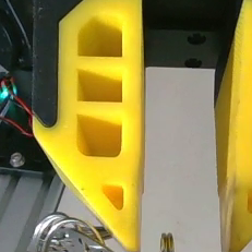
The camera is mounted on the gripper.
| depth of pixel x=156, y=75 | 49.8 centimeters |
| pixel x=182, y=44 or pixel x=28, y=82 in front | Pixel x=182, y=44 |
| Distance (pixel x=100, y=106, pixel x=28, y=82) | 30.6 centimeters |
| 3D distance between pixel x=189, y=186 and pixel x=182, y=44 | 25.0 centimeters |
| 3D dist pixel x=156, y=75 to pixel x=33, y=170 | 18.7 centimeters |
